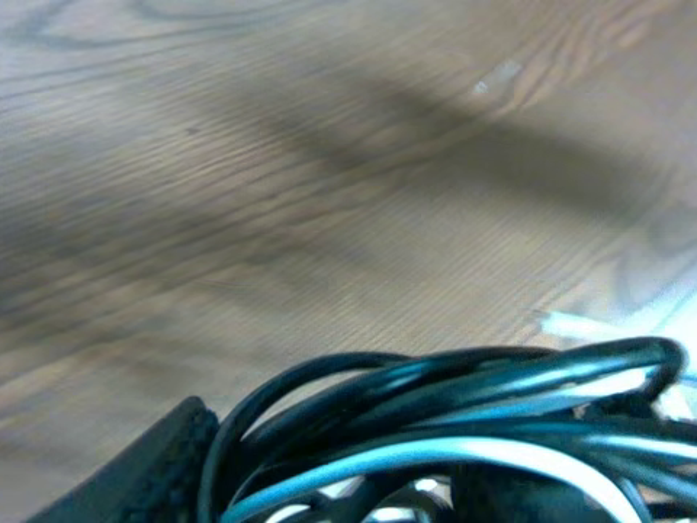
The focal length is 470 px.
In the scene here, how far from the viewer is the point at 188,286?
316mm

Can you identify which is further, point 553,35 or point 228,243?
point 553,35

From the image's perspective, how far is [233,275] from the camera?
1.082 ft

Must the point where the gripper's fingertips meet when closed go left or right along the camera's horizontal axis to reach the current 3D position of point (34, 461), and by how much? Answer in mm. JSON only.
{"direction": "left", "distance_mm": 169}

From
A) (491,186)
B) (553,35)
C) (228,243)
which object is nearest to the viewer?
(228,243)

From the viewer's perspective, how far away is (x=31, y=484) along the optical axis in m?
0.25

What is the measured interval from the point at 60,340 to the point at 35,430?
0.05m

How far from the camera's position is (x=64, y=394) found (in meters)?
0.27

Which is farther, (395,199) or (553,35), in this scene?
(553,35)

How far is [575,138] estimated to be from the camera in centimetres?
51.9

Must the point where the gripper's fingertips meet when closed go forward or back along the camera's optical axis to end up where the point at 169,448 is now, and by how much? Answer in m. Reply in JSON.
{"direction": "back", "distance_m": 0.021}

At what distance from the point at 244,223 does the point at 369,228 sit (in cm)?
10.1

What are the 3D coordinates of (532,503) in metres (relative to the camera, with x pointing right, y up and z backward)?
(0.025, -0.033, -0.064)

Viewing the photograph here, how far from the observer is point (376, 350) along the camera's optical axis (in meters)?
0.35

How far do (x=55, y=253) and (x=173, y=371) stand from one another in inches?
4.22

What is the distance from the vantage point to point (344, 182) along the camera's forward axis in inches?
15.42

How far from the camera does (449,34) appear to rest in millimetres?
512

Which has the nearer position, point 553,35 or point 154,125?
point 154,125

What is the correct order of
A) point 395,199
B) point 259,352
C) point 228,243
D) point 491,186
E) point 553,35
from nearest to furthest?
point 259,352 < point 228,243 < point 395,199 < point 491,186 < point 553,35

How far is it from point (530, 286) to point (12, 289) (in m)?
0.39

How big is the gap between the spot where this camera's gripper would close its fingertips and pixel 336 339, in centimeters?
24.5

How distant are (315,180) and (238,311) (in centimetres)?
12.6

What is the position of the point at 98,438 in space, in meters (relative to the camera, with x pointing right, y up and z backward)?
(-0.145, -0.102, -0.266)

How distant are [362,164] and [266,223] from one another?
0.342ft

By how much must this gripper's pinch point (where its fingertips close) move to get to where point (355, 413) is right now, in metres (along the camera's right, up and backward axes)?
(0.006, 0.005, 0.007)

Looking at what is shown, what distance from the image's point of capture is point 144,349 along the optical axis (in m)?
0.29

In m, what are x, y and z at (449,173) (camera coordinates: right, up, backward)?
(0.092, 0.080, -0.436)
